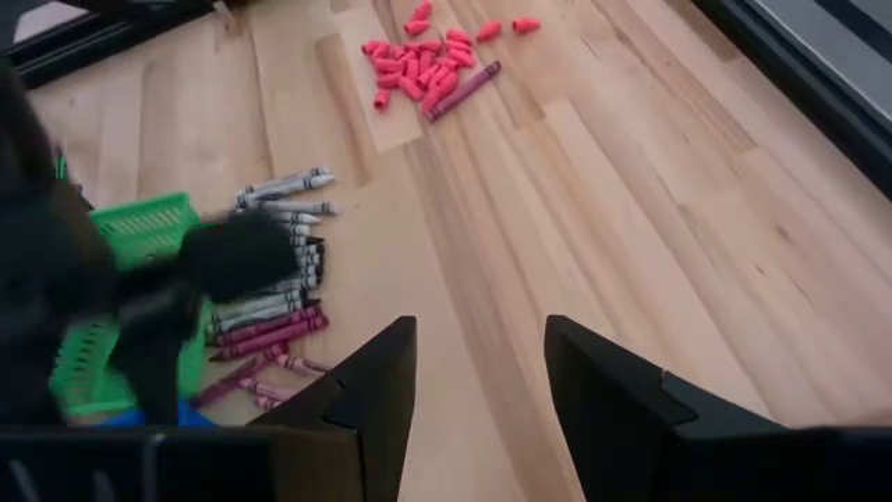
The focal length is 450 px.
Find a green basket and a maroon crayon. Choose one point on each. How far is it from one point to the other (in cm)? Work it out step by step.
Green basket: pixel (144, 227), depth ≈ 35.5 cm
Maroon crayon: pixel (466, 89), depth ≈ 38.6 cm
Offset across the image ≈ 28.2 cm
Depth offset = 38.6 − 35.5 = 3.1 cm
Distance = √(offset across the image² + depth offset²) = √(28.2² + 3.1²) = 28.4 cm
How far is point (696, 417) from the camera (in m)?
0.060
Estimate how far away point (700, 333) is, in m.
0.267
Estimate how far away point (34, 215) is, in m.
0.130
